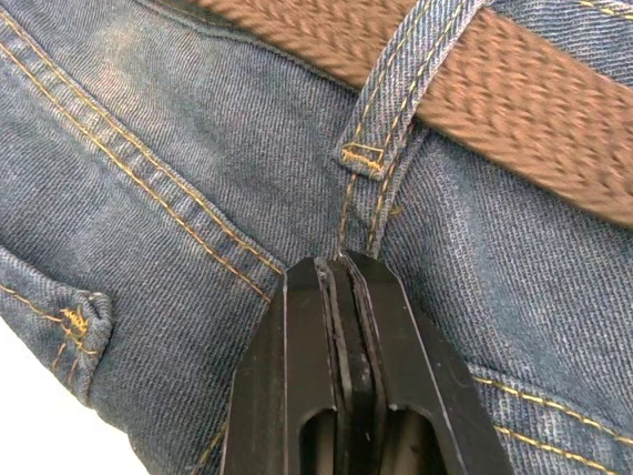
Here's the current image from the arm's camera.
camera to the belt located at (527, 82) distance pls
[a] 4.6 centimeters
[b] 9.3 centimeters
b
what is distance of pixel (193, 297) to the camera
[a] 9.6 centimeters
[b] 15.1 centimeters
a
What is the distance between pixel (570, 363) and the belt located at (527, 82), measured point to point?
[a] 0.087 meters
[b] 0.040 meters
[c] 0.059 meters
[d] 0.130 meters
c
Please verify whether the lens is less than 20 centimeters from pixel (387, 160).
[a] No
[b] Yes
b
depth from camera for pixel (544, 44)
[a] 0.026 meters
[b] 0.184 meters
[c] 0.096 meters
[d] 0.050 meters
c
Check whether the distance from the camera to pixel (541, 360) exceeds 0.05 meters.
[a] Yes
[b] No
a
